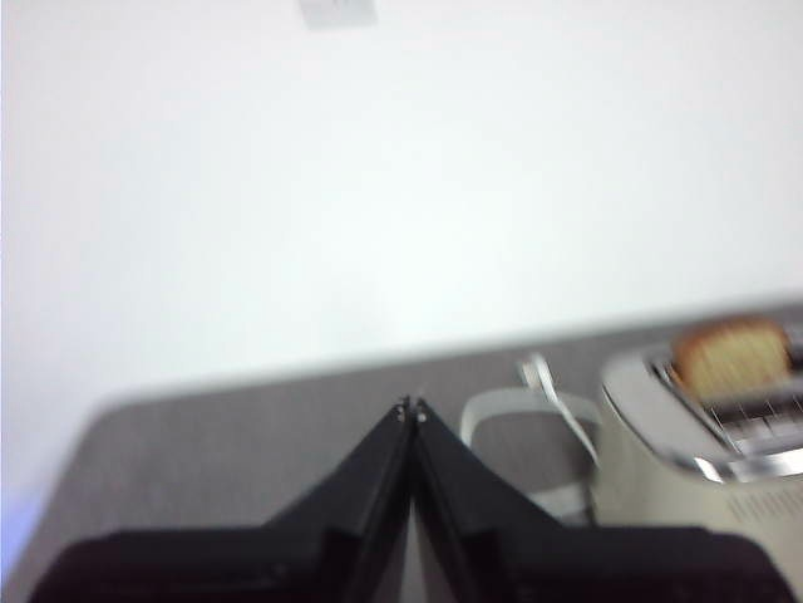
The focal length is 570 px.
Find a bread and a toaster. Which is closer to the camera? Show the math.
Bread: pixel (732, 357), depth: about 49.3 cm
Toaster: pixel (718, 465), depth: about 41.2 cm
Compare the depths: 41.2 < 49.3
Closer: toaster
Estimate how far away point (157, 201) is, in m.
0.75
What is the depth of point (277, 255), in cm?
80.8
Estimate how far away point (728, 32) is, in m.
0.77
